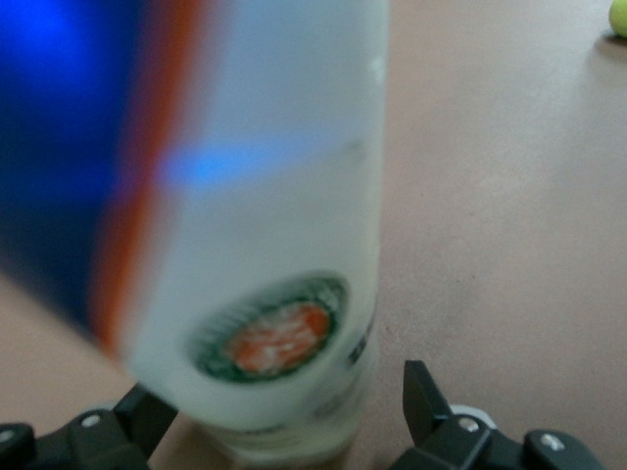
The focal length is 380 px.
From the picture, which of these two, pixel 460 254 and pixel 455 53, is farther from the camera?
pixel 455 53

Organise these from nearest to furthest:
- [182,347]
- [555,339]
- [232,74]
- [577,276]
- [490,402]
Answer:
[232,74]
[182,347]
[490,402]
[555,339]
[577,276]

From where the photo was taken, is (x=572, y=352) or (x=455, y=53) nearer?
(x=572, y=352)

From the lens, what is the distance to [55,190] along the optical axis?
0.272 ft

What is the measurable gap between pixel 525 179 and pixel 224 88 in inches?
10.50

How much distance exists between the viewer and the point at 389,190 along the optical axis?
26.9cm

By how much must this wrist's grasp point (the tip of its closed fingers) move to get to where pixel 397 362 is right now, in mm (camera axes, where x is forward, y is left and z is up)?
(19, -49, 2)

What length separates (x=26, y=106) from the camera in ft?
0.251

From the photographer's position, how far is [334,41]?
0.075m

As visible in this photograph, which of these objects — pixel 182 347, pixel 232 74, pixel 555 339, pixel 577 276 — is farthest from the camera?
pixel 577 276

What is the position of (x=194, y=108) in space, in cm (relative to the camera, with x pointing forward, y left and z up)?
(7.2, 2.3, 2.5)

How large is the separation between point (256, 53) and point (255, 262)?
1.70 inches

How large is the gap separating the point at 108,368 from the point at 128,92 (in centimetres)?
15.5

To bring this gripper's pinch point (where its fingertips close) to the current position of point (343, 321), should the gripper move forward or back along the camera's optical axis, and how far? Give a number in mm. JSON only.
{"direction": "back", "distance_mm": 54}

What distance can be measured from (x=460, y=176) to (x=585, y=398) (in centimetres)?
16.1

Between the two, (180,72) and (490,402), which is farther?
(490,402)

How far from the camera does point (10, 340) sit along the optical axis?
0.193 m

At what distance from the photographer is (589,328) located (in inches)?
7.63

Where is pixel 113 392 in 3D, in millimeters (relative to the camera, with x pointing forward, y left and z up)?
(174, 94, -71)

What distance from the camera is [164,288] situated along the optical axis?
86 millimetres

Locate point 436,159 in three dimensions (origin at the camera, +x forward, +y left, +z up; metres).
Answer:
(0.293, -0.093, 0.062)

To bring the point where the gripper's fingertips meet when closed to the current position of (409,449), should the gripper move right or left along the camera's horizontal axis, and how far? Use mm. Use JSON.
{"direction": "right", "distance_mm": 32}

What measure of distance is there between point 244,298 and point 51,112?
0.056 metres

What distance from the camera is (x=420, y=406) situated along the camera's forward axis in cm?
12.4

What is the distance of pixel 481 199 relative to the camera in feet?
0.859

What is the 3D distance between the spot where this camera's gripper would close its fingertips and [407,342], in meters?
0.062

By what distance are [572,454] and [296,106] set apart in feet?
0.343
